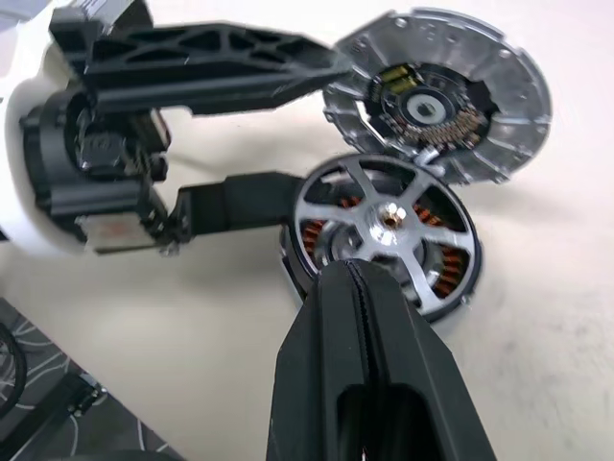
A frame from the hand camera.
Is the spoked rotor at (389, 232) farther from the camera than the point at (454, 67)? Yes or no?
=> yes
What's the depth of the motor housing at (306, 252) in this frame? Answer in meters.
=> Somewhere near 0.162 m.
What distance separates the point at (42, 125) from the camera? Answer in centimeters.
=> The point at (42, 125) sits about 11.1 cm away.
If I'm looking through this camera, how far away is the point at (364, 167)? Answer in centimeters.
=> Roughly 18.4 cm from the viewpoint.
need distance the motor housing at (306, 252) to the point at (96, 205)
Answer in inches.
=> Somewhere around 3.2 in.
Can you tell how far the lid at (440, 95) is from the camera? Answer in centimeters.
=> The depth is 15.0 cm.
